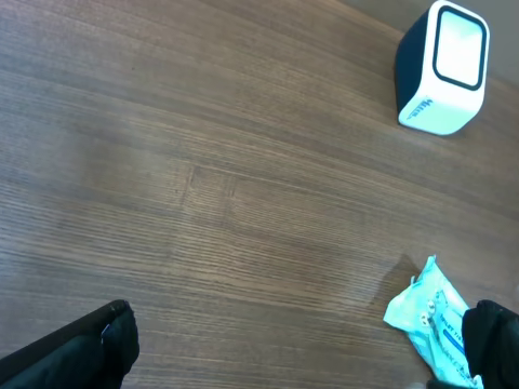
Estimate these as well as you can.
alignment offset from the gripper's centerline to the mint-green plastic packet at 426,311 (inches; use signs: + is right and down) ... (4, 7)
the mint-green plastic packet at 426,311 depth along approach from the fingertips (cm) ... 18
